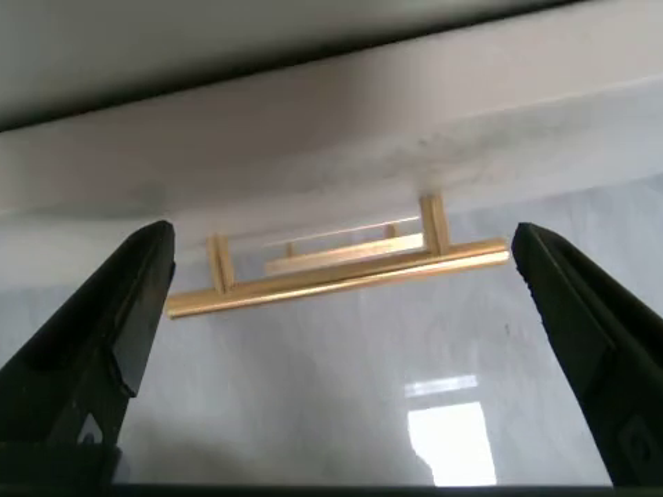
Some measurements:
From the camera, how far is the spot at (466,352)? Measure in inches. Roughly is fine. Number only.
25
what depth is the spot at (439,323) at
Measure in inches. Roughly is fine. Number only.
25
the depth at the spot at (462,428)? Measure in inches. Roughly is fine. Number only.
25
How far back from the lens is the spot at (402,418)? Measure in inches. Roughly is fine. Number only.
26
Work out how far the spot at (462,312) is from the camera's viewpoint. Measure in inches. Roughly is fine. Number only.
25
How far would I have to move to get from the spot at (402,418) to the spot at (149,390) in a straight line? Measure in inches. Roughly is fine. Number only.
15
